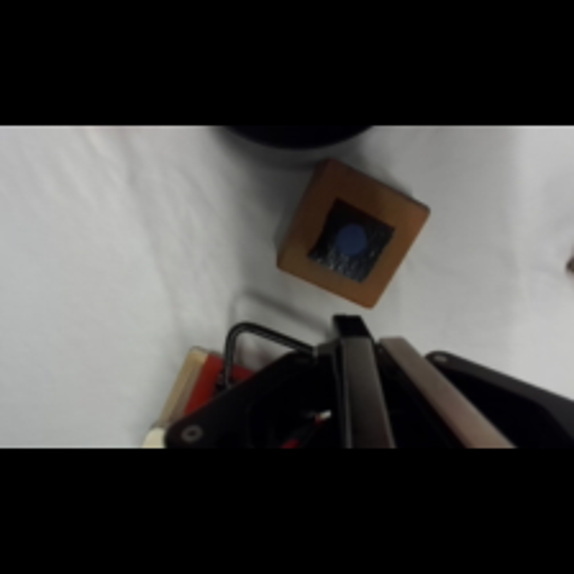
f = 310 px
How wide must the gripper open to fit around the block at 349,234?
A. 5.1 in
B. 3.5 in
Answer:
B
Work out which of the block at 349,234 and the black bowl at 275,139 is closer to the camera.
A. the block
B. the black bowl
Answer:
B
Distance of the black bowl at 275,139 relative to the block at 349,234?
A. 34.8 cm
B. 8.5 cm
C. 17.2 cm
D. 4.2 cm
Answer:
B
